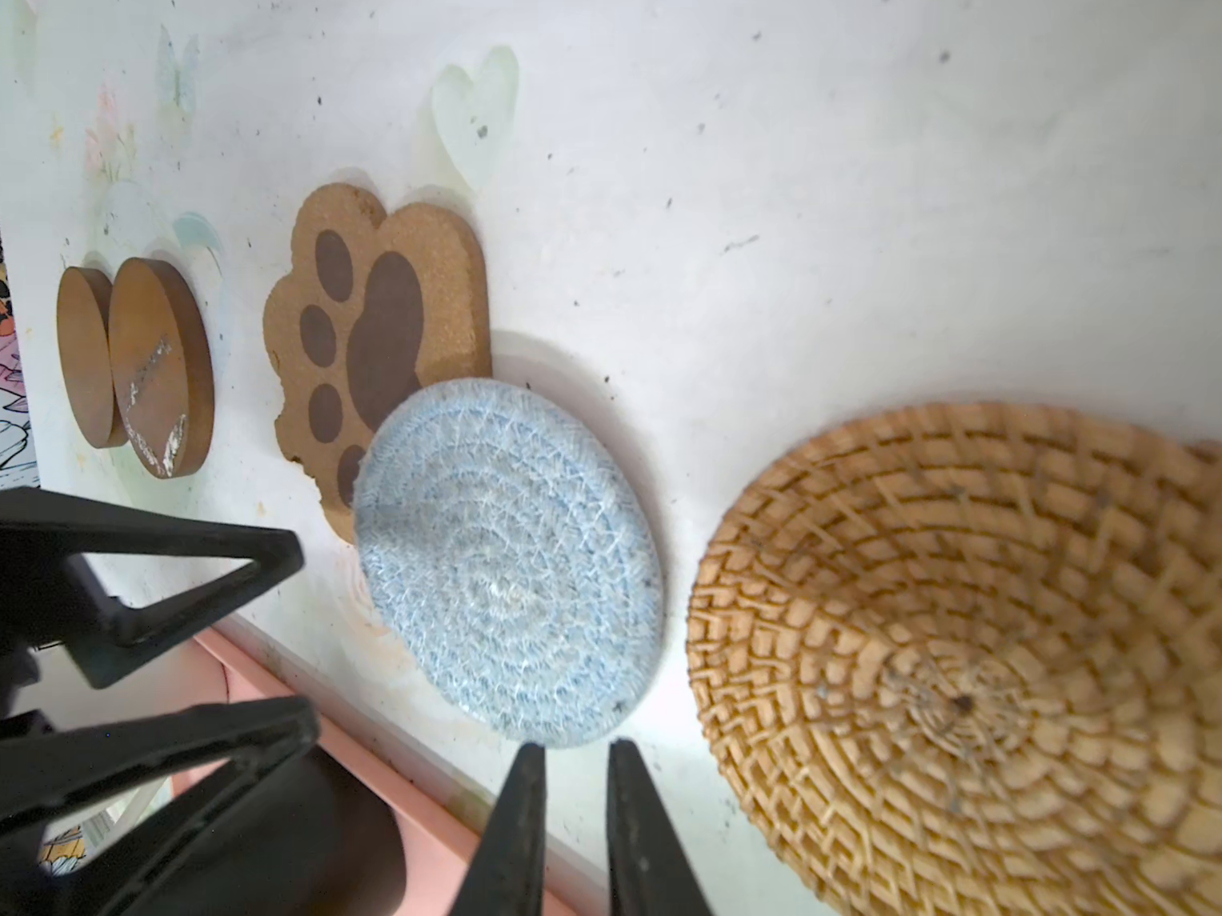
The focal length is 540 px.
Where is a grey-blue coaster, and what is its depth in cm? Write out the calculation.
Pixel: (502, 530)
Opposite edges: (397, 409), (630, 711)
Size in pixels = √((630 − 397)² + (711 − 409)²) = 381 px
Physical size ≈ 10.6 cm
Distance = focal length × physical size ÷ size in pixels = 540 × 10.6 ÷ 381 = 15.0 cm
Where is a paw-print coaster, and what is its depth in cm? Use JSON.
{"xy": [378, 307], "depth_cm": 17.6}
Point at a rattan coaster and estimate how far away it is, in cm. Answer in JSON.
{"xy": [1024, 641], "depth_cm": 9.1}
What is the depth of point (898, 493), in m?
0.10
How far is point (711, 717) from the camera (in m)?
0.13
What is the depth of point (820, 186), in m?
0.10
